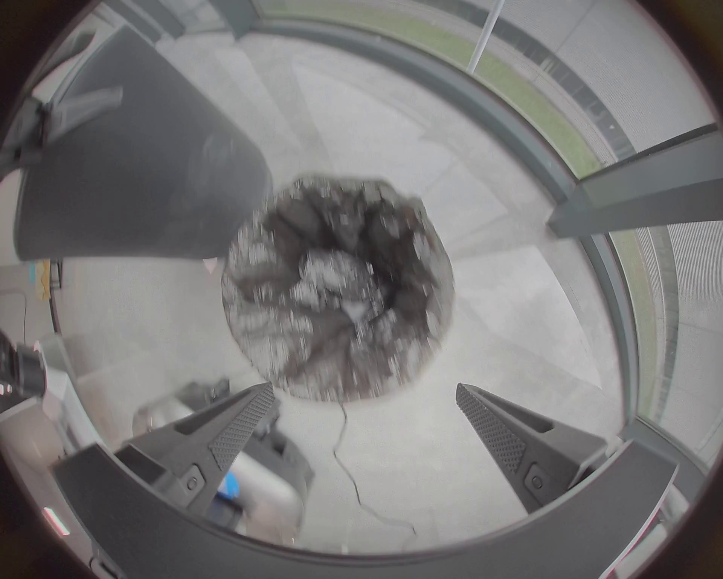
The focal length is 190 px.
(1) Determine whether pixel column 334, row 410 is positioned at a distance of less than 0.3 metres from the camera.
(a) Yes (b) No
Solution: (b)
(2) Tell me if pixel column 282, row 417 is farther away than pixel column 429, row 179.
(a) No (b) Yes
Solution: (b)
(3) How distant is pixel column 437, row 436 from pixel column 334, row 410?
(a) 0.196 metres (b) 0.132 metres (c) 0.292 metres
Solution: (c)
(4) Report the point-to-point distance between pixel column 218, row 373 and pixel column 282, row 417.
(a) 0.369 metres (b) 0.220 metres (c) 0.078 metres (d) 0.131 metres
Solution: (b)
